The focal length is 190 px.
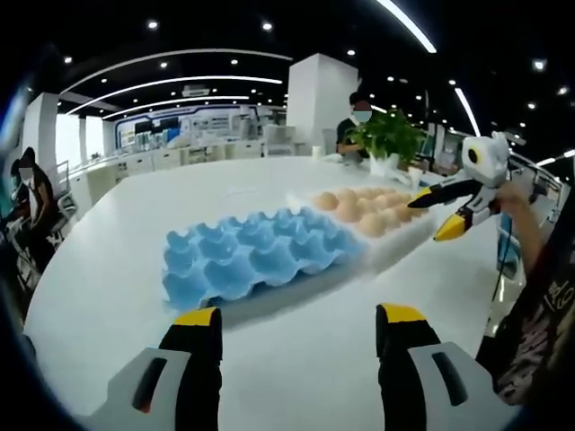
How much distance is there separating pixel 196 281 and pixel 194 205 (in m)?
0.28

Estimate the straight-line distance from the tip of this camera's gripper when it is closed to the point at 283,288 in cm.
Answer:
7.5

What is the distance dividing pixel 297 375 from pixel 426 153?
2.15 meters

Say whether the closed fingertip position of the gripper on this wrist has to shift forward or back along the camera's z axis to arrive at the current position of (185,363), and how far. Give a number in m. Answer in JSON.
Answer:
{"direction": "back", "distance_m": 0.071}

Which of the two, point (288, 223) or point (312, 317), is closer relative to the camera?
point (312, 317)

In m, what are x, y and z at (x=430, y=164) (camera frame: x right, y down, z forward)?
(1.446, -0.569, 1.567)

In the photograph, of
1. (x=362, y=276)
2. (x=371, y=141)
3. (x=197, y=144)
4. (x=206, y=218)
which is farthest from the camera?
(x=197, y=144)

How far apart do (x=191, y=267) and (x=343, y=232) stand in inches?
7.62

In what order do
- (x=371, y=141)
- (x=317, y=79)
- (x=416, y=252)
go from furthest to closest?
(x=317, y=79)
(x=371, y=141)
(x=416, y=252)

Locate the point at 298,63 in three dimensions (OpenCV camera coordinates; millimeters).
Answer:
(95, -3078, 2834)

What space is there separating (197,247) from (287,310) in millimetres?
121

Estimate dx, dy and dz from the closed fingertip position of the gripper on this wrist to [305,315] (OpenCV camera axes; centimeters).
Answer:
(1.4, 4.2, 3.9)

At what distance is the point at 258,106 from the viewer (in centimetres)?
499.1

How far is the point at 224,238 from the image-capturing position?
22.1 cm

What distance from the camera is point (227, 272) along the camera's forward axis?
17.7 cm

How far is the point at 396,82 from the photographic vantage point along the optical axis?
294.0 centimetres

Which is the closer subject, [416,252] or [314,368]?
[314,368]

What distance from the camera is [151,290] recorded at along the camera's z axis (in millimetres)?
162

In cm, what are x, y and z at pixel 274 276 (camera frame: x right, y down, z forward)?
(-1.9, 5.6, 17.8)

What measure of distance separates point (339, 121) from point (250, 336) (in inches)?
139.02

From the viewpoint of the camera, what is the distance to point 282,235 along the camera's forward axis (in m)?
0.22

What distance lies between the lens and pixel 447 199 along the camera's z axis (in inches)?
9.08

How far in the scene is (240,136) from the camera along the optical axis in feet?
10.03

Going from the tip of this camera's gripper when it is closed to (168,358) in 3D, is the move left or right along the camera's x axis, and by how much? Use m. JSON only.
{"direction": "left", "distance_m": 0.052}

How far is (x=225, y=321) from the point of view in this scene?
14.9 centimetres

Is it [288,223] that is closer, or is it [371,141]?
[288,223]

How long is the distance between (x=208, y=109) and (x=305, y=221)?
613.4 cm
